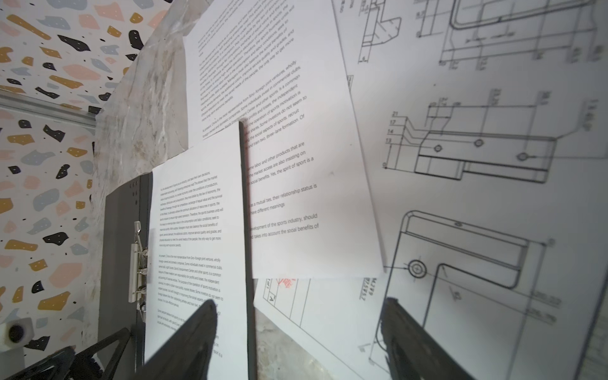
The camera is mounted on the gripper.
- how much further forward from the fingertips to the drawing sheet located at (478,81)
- 0.047 m more.
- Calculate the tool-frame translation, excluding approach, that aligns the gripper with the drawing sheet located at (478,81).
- It's 0.085 m to the right and 0.085 m up.
